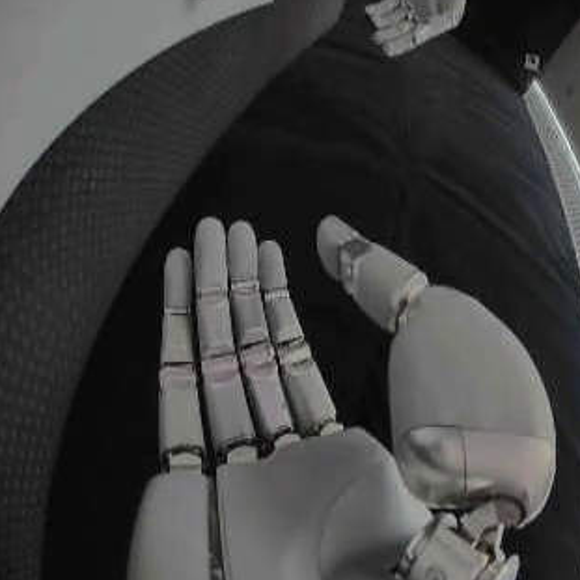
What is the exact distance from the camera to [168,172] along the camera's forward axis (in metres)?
0.258

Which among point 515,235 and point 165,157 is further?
point 515,235

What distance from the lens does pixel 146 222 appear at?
0.254 metres

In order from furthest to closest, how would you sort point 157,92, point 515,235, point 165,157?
point 515,235 → point 165,157 → point 157,92

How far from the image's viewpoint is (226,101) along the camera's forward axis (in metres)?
0.301

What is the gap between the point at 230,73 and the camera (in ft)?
0.903

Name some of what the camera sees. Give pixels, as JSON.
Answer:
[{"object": "board", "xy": [71, 8]}]

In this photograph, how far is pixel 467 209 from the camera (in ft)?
2.557

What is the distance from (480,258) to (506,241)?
0.225 m

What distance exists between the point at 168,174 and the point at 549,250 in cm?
151.8

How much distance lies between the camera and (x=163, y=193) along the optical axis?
26.3 centimetres

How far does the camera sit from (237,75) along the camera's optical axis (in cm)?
29.3

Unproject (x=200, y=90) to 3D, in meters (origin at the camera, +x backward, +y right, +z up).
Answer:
(-0.242, -0.107, 0.174)

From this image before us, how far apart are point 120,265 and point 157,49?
0.166 meters

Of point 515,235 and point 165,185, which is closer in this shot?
point 165,185

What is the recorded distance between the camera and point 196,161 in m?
0.302

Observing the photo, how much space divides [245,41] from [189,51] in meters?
0.108

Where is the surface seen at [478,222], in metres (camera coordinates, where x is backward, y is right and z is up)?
(-0.768, 0.720, 0.214)
